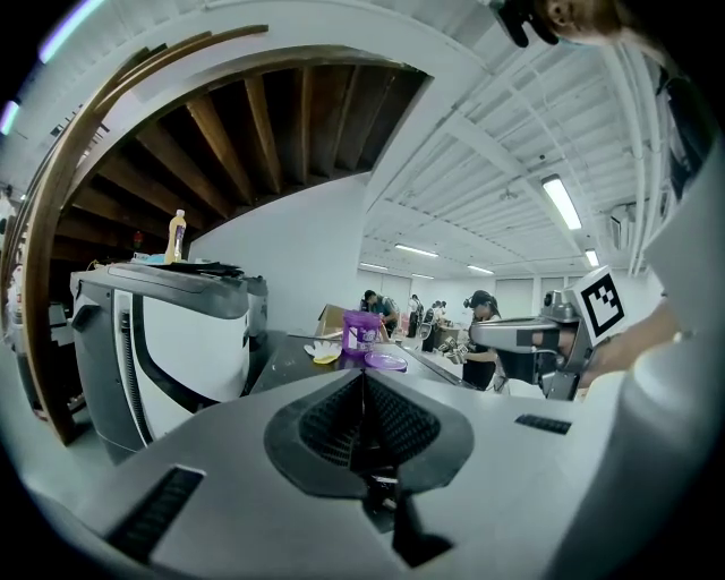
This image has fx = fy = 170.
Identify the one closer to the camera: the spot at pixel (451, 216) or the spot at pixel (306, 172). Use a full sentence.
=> Looking at the spot at pixel (451, 216) and the spot at pixel (306, 172), what sits nearer the lens is the spot at pixel (306, 172).
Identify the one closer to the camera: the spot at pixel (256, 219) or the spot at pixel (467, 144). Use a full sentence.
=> Looking at the spot at pixel (256, 219) and the spot at pixel (467, 144), what sits nearer the lens is the spot at pixel (467, 144).
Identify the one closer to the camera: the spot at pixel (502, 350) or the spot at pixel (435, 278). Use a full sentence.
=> Looking at the spot at pixel (502, 350) and the spot at pixel (435, 278), what sits nearer the lens is the spot at pixel (502, 350).
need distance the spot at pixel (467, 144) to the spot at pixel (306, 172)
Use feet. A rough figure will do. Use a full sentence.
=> A straight line from the spot at pixel (467, 144) to the spot at pixel (306, 172) would be 5 feet long.
